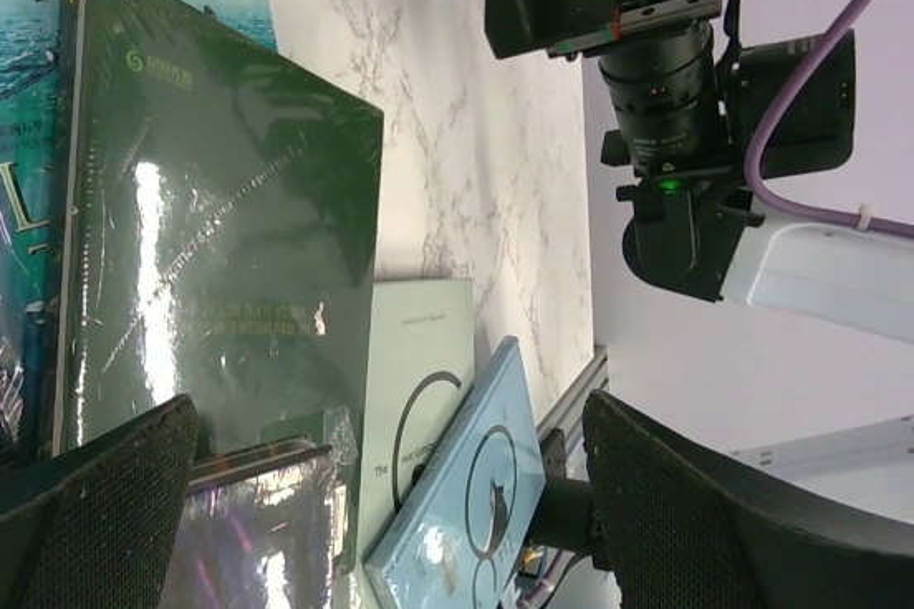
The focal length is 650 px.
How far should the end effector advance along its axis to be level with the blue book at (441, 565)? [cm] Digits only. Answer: 5.5
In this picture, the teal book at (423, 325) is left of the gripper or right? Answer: right
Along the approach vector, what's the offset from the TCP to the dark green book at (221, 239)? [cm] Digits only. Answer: 8.1
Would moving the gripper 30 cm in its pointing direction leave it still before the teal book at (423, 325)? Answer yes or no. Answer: no
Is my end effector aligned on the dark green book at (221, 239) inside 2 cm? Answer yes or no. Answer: no
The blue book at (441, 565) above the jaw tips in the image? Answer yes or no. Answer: no
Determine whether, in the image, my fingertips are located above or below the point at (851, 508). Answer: above
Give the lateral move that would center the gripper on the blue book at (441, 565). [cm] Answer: right: 3.0
